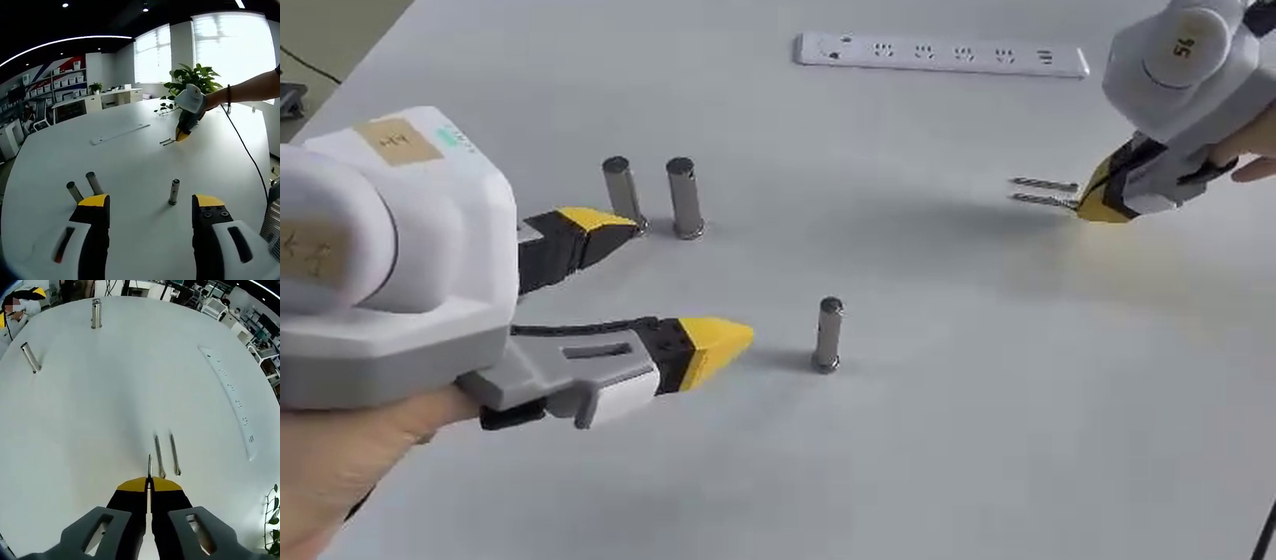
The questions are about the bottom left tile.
Query: Tell me the depth offset from pixel (77,492) to pixel (192,495). (Unit: centimeters)
Result: 2.2
Query: Compute the depth of the thin cotter pin at (149,465) in camera coordinates. (Unit: centimeters)
Result: 13.3
Query: Is pixel (47,437) less than 6.4 centimetres out from the lens?
Result: nope
Query: If I'm looking through this camera, how far away is pixel (69,509)? (Unit: centimeters)
Result: 9.8
